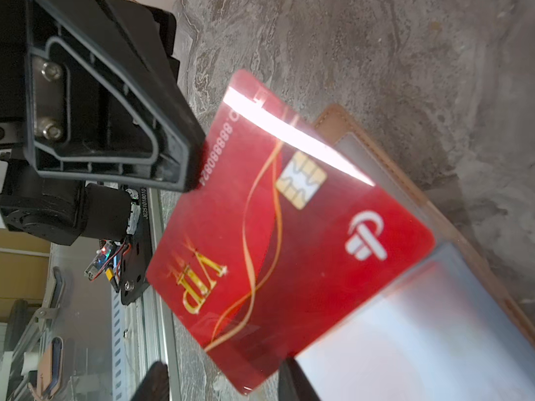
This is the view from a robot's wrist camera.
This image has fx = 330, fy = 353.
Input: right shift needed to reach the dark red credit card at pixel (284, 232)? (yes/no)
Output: yes
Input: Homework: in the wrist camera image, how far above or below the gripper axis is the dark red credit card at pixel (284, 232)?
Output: 4.0 cm up in the tool frame.
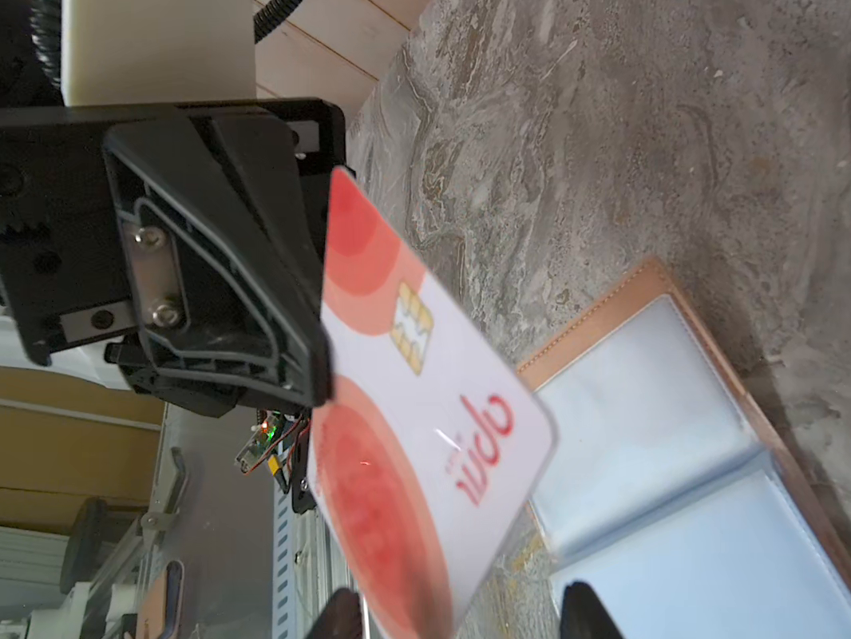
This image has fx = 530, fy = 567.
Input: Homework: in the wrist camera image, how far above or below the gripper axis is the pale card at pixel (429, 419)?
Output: 3.9 cm up in the tool frame.
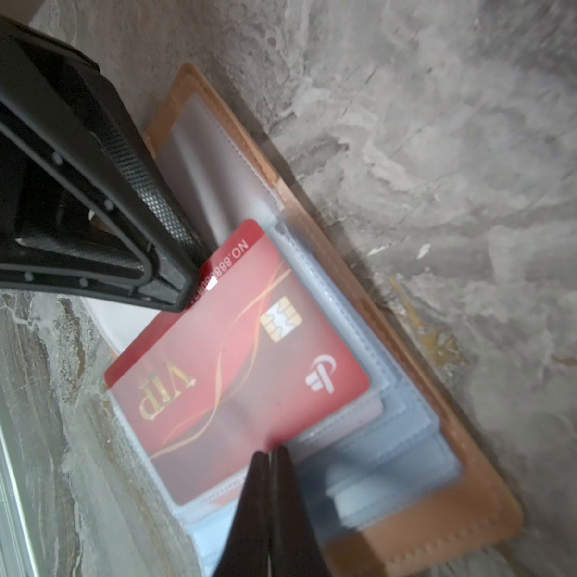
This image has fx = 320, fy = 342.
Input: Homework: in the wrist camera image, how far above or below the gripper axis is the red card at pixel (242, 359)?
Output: 2.5 cm up in the tool frame.
